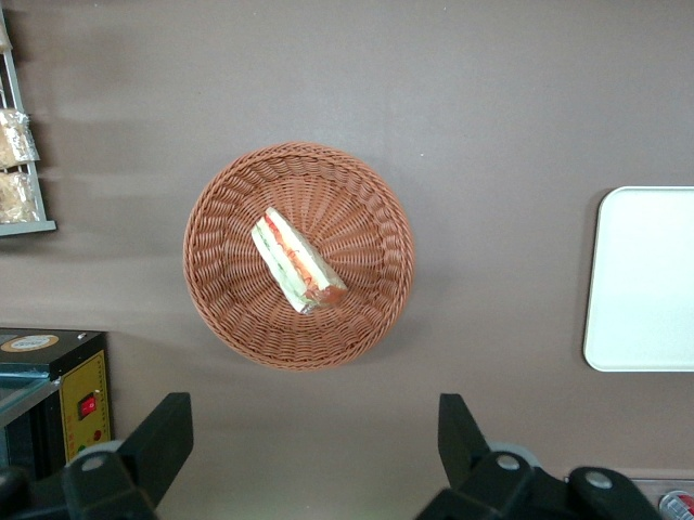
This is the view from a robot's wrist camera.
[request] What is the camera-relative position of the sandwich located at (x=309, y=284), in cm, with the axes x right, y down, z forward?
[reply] (-4.5, 2.1, 46.7)
